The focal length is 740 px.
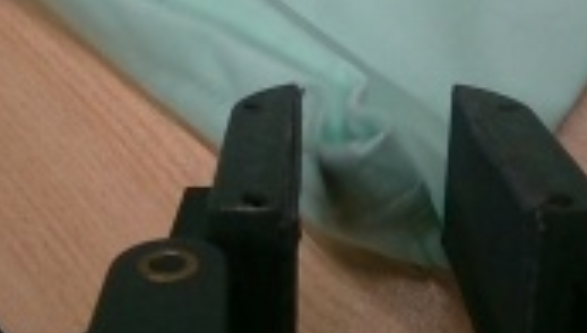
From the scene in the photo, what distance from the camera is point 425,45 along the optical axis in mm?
127

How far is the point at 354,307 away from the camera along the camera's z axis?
0.406 feet

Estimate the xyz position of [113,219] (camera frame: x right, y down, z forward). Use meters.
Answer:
(-0.033, 0.009, 0.137)

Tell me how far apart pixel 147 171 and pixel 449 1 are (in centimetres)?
6.5

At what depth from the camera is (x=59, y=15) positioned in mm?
152

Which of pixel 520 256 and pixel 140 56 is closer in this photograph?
pixel 520 256

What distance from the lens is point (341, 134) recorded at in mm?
109

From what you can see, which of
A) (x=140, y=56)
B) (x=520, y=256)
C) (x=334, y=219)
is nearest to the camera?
(x=520, y=256)

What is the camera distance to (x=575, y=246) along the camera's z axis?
0.071 metres

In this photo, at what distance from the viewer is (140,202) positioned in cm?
13.7

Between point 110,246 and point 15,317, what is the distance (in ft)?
0.068

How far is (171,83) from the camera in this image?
5.18 inches

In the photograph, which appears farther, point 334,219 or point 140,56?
point 140,56

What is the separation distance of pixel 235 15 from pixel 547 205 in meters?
0.076

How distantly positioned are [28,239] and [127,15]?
0.045 meters

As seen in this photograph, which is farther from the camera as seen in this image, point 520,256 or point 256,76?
point 256,76

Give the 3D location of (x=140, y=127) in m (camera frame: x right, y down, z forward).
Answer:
(-0.029, -0.008, 0.139)

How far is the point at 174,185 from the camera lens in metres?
0.137

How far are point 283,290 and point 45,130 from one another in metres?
0.086

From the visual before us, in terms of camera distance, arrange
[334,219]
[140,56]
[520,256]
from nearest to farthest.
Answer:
1. [520,256]
2. [334,219]
3. [140,56]

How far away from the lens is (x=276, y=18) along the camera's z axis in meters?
0.128

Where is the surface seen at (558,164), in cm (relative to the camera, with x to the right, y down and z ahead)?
(2.8, 0.0, 7.8)
